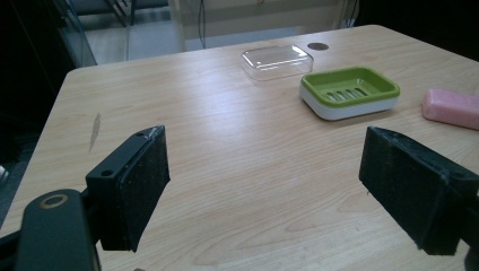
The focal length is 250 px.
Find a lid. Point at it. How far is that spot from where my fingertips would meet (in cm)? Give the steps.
Where the fingertips would meet: at (261, 139), depth ≈ 11.2 cm
Lid: at (277, 60), depth ≈ 47.4 cm
Forward = object depth - fingertip depth = 47.4 - 11.2 = 36.2 cm
Right of the fingertips ≈ 6.3 cm
Down from the fingertips ≈ -14.8 cm
Total distance = √(forward² + right² + down²) = √(36.2² + 6.3² + (-14.8)²) = 39.6 cm
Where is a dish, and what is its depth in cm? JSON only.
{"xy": [349, 89], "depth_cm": 40.2}
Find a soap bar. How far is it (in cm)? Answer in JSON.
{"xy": [455, 106], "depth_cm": 33.3}
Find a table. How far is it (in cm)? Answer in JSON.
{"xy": [277, 191], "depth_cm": 26.7}
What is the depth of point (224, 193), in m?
0.267
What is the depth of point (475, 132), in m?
0.331
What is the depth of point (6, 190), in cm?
117.0
